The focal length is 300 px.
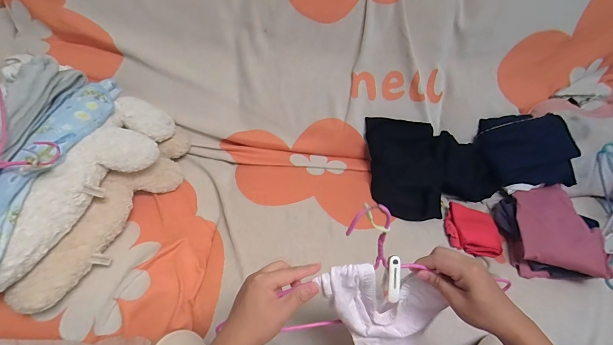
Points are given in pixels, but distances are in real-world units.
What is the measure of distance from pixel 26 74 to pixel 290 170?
0.67 meters

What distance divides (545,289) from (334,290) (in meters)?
0.60

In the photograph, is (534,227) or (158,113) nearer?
(534,227)

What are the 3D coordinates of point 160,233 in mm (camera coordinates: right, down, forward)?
(-339, 142, 707)

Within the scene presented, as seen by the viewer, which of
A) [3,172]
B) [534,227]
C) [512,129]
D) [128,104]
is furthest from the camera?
[512,129]

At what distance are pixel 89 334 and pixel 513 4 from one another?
1.40 metres

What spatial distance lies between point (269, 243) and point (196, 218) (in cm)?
20.4

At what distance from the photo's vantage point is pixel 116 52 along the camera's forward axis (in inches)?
34.33

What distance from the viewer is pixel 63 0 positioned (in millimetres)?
833

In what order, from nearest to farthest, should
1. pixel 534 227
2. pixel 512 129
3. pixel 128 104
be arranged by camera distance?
pixel 534 227
pixel 128 104
pixel 512 129

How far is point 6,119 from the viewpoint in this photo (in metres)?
0.59

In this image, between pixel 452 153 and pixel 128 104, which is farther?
pixel 452 153

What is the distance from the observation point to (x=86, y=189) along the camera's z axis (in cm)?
61.4

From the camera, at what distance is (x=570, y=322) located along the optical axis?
2.213ft

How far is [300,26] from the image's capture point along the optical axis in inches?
35.78

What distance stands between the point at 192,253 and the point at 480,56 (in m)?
1.00

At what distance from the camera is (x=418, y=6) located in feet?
3.18

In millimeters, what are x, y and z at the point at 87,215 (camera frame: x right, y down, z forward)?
(-452, 88, 629)

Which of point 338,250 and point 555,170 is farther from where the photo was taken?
point 555,170

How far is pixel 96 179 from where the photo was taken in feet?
2.15

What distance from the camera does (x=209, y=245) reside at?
0.72 metres

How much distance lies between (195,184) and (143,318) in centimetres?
34.3

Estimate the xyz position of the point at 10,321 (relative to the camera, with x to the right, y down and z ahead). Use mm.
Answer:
(-584, 294, 603)
